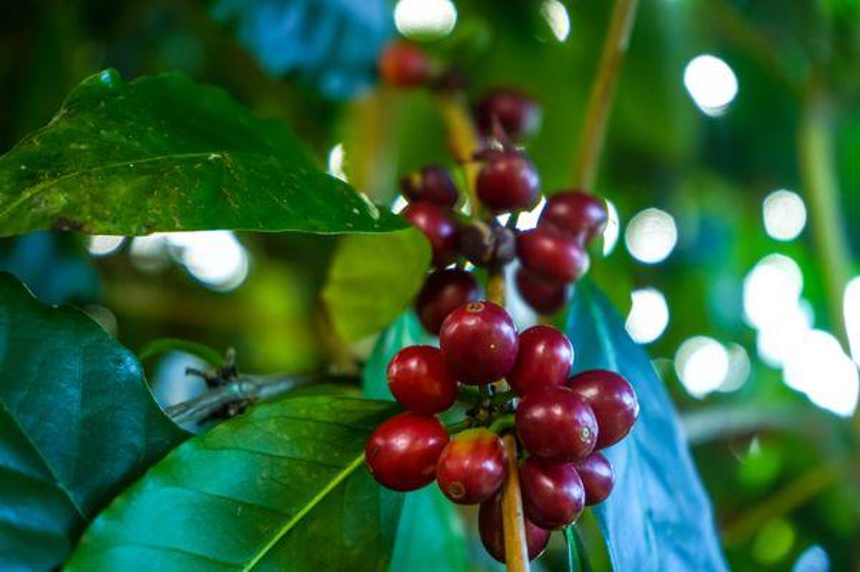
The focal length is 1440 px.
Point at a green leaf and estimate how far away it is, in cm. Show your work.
Location: (374, 280)
Edges: (334, 327), (417, 231)
Span in pixels = √((417 - 334)² + (327 - 231)²) = 127 px
Real span ≈ 2.8 cm
Distance = focal length × real span / span in pixels = 1440 × 2.8 / 127 = 31.7 cm
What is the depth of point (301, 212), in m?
0.238
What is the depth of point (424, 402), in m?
0.244
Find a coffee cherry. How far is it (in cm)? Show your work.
Location: (479, 343)
Edges: (478, 303), (479, 384)
Span in pixels = √((479 - 478)² + (384 - 303)²) = 81 px
Real span ≈ 1.3 cm
Distance = focal length × real span / span in pixels = 1440 × 1.3 / 81 = 23.1 cm
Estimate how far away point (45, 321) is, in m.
0.241
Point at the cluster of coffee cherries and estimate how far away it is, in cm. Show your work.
Location: (521, 410)
Edges: (389, 387), (607, 459)
Span in pixels = √((607 - 389)² + (459 - 387)²) = 230 px
Real span ≈ 3.8 cm
Distance = focal length × real span / span in pixels = 1440 × 3.8 / 230 = 23.8 cm
